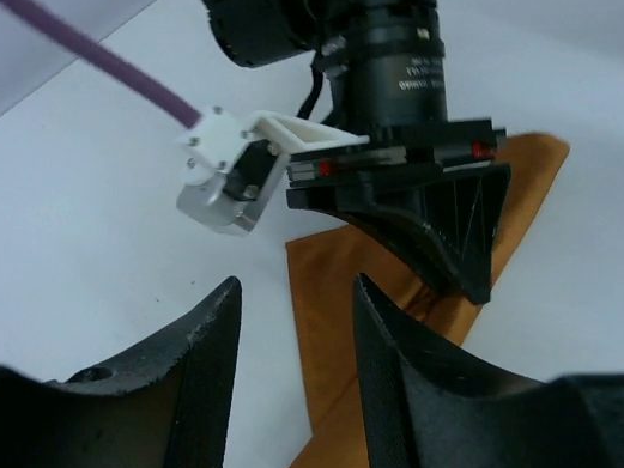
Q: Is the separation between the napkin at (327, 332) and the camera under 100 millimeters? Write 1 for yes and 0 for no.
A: 0
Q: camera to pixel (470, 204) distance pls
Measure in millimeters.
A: 246 millimeters
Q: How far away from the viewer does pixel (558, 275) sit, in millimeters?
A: 295 millimeters
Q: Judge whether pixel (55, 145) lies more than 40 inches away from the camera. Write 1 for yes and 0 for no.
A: 0
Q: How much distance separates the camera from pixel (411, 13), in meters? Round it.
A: 0.21 meters
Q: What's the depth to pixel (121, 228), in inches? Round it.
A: 15 inches
